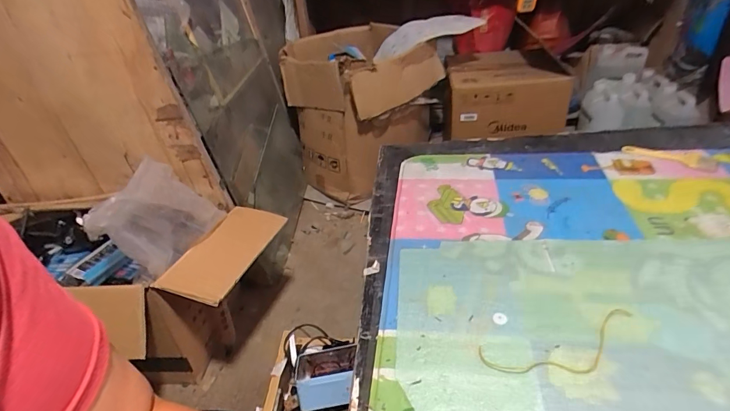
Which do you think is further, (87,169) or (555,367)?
(87,169)

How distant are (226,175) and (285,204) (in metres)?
0.340

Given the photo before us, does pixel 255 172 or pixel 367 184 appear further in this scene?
pixel 367 184

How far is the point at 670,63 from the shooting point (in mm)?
1418

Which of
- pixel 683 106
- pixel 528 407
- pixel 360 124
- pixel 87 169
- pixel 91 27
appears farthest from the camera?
pixel 683 106

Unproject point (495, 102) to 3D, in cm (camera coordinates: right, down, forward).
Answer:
(39.1, -31.0, 121.5)

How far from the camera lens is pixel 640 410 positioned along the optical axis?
1.517 ft

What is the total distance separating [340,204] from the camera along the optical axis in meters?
1.329

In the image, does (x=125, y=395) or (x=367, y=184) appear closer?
(x=125, y=395)

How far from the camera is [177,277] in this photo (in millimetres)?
701

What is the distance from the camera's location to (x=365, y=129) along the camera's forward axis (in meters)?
1.159

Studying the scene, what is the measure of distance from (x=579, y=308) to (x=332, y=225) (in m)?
0.792

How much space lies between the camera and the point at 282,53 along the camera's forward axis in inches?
47.62

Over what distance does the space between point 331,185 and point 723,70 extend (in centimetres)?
118.4

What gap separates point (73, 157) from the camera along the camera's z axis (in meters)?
0.836

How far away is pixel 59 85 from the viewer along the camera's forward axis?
753mm

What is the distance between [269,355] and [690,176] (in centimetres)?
96.3

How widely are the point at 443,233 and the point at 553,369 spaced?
300 mm

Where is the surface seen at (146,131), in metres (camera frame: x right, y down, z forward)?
(-0.433, -0.147, 0.802)

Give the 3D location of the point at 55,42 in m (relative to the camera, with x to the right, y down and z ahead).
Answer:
(-0.545, -0.287, 0.713)

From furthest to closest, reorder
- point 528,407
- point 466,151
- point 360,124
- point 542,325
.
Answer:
point 360,124 → point 466,151 → point 542,325 → point 528,407

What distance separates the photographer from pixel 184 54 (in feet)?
2.648

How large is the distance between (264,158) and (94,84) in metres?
0.512
